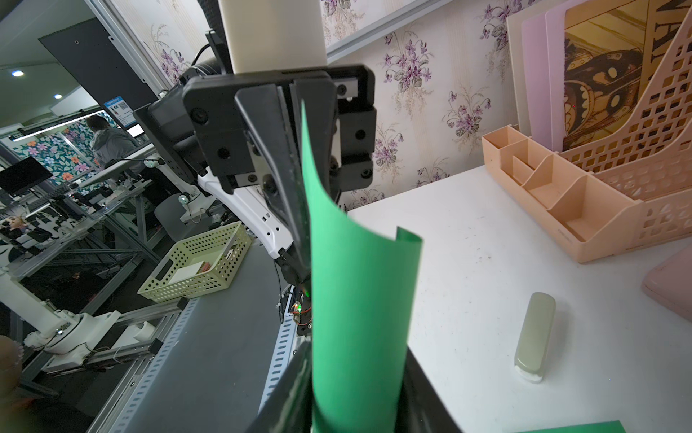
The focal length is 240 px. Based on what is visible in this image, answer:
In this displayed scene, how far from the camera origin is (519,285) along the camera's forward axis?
0.401m

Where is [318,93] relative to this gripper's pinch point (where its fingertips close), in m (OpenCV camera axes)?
(-0.014, -0.102, 0.016)

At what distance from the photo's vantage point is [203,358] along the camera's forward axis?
0.548 metres

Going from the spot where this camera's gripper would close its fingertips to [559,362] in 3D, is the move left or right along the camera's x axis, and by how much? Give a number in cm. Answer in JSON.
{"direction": "right", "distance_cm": 27.1}

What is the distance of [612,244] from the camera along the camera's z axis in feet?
1.193

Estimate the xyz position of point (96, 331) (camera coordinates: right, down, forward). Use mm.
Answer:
(-763, 327, 734)

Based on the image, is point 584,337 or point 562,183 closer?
point 584,337

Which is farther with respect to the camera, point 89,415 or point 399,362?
point 89,415

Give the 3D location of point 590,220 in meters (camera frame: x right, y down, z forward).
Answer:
(0.418, 0.009, 0.418)

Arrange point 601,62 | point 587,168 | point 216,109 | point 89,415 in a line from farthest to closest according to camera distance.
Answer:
point 89,415
point 587,168
point 601,62
point 216,109

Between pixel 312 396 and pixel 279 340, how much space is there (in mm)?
490

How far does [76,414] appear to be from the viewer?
65.7cm

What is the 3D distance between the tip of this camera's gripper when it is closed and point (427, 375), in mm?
335

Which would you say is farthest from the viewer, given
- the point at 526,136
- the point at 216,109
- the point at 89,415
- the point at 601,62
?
the point at 89,415

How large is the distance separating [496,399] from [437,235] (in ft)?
0.982

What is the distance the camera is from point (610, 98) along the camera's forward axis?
0.433 metres

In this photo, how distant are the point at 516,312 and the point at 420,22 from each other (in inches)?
22.75

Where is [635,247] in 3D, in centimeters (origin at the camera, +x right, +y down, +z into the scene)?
(44.1, 4.7, 37.3)

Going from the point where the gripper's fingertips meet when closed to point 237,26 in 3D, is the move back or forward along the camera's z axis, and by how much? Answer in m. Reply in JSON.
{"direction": "forward", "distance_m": 0.021}

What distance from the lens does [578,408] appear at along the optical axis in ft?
0.909

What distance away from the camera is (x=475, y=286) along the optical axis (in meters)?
0.429

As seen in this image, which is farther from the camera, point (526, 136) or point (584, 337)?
point (526, 136)

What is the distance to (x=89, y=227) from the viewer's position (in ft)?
7.921

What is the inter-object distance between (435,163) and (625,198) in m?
0.432

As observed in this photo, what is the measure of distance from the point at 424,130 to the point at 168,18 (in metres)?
0.658

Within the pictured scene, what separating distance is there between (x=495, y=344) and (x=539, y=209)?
0.819ft

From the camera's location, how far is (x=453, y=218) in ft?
1.863
